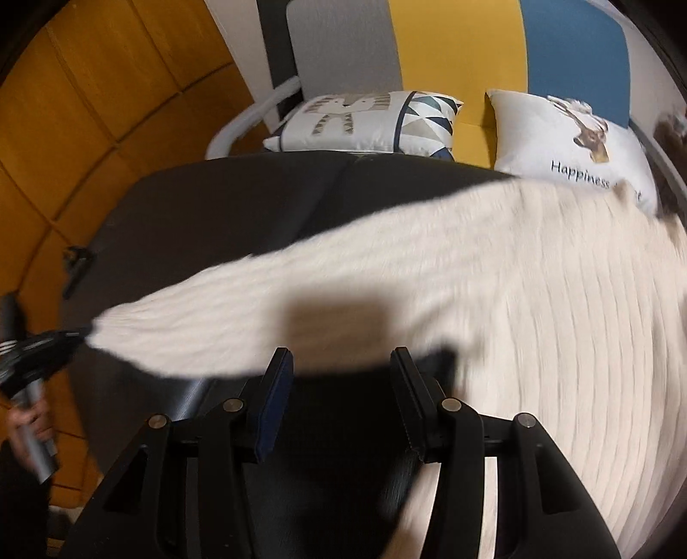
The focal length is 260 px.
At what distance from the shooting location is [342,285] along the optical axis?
0.638 feet

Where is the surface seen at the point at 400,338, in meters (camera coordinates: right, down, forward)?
(0.038, 0.032, 0.161)

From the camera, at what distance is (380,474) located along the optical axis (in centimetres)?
12.0

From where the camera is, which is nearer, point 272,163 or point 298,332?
point 298,332

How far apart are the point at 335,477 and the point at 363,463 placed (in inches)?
0.77

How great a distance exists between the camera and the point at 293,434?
0.478ft

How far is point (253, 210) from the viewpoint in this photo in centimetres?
27.6

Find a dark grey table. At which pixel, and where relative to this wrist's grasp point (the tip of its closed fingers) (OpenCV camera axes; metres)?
(223, 207), offset (-0.148, -0.138, 0.173)

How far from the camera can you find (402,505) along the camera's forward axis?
0.351ft

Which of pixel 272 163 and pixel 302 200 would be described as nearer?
pixel 302 200

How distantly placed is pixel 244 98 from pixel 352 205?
137.3 centimetres

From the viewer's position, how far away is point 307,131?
56.2cm

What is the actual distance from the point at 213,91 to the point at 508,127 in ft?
4.13

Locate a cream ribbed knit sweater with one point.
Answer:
(558, 323)

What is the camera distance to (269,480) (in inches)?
5.24

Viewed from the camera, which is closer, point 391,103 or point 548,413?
point 548,413

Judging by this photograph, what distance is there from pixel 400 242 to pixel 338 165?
0.14 meters

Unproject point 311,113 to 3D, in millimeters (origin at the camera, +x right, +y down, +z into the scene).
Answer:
(-71, -434, 556)

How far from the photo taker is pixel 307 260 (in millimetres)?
217
